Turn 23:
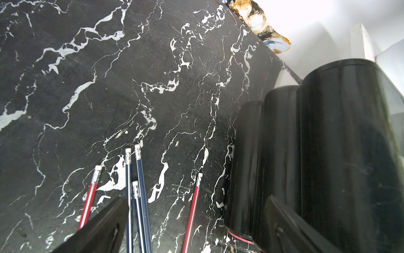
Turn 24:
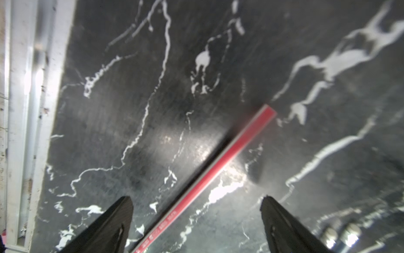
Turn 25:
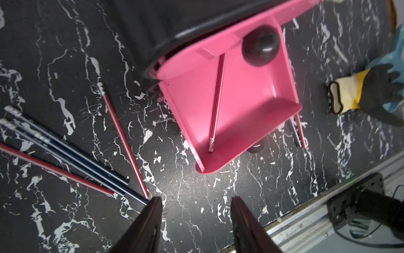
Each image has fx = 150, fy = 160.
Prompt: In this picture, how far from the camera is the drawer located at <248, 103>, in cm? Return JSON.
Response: {"estimate_cm": 22.3}

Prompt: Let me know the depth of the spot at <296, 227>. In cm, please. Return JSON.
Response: {"estimate_cm": 34.5}

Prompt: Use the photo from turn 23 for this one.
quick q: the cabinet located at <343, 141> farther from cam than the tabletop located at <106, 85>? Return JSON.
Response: {"estimate": false}

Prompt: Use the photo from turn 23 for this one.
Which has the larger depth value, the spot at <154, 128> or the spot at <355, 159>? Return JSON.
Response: {"estimate": "spot at <154, 128>"}

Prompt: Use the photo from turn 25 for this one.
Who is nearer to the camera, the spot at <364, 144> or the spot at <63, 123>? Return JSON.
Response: {"estimate": "spot at <63, 123>"}

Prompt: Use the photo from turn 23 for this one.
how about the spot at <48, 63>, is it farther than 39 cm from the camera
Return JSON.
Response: {"estimate": false}

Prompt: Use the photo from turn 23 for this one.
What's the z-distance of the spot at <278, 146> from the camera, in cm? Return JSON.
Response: {"estimate_cm": 18.2}

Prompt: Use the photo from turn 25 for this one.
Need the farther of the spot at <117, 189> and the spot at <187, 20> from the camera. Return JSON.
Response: {"estimate": "spot at <117, 189>"}

